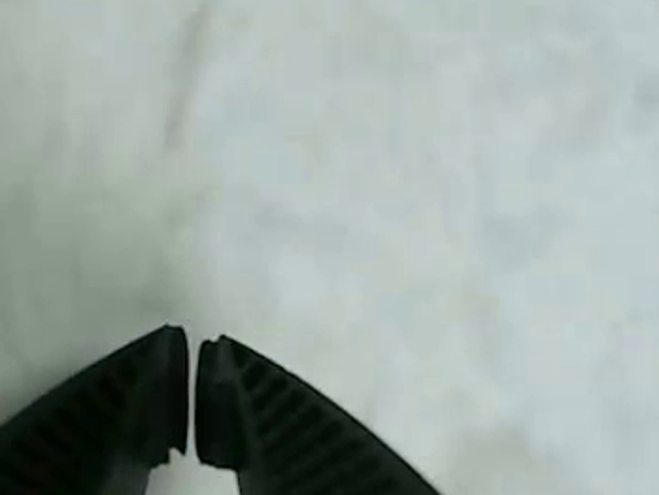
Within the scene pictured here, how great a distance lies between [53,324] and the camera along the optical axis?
0.463 ft

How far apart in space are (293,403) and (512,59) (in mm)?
81

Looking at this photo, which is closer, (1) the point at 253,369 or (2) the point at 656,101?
(1) the point at 253,369

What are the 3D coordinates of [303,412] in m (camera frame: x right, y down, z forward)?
(-0.004, 0.022, 0.113)

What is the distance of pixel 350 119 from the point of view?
0.154 m

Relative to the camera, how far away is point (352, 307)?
151 millimetres

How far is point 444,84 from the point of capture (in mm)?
157

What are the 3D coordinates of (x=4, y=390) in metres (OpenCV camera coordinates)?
(-0.054, 0.024, 0.139)

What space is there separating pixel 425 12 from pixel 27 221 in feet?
0.264

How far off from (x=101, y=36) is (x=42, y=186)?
0.028 metres

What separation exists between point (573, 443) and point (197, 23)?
0.326ft

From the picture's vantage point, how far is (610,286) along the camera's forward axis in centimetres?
15.9

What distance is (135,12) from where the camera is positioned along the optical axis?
14.8cm

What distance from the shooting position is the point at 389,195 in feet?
0.505

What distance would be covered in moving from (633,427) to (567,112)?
0.058m

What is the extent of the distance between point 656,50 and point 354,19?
56 millimetres

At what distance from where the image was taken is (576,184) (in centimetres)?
16.0

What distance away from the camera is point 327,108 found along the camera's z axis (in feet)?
0.503

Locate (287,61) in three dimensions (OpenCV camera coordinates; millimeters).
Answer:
(-7, -33, 153)
